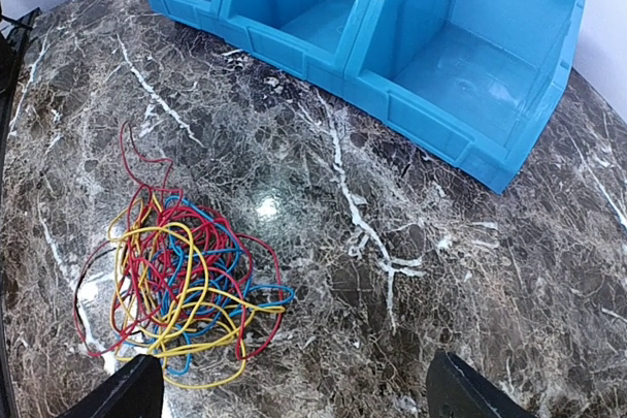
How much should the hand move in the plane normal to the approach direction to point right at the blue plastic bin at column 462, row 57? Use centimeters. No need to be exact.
19 cm right, 8 cm up
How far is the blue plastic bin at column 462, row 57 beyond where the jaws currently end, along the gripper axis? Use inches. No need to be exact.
13 in
